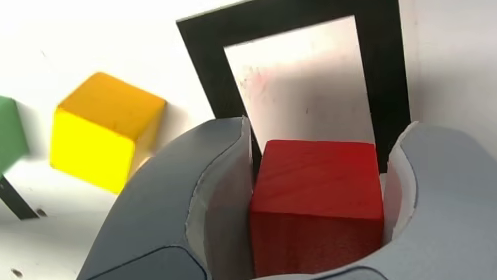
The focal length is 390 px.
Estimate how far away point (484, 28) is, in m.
0.161
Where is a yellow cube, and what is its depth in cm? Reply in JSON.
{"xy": [106, 124], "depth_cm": 18.0}
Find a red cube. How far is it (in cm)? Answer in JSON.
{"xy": [317, 204], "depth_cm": 11.4}
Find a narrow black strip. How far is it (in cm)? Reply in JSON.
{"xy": [4, 189], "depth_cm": 28.2}
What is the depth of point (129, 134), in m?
0.181
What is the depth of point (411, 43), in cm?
17.0
